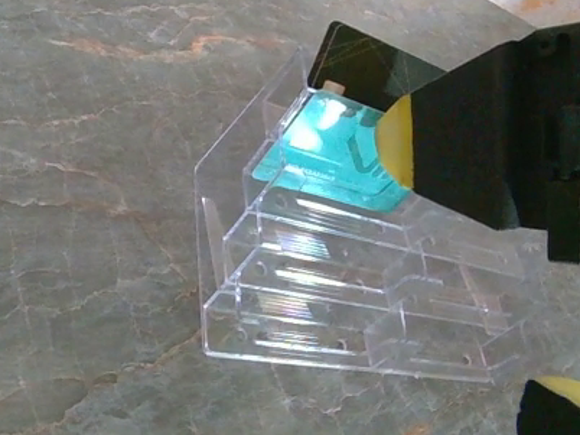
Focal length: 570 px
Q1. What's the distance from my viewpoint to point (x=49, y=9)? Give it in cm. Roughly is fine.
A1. 30 cm

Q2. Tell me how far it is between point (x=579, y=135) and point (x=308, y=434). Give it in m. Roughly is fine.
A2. 0.18 m

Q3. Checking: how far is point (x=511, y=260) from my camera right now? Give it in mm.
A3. 354 mm

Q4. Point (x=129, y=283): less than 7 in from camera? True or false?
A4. False

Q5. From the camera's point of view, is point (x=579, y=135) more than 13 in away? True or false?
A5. False

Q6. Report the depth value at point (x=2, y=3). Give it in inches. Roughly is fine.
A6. 11 in

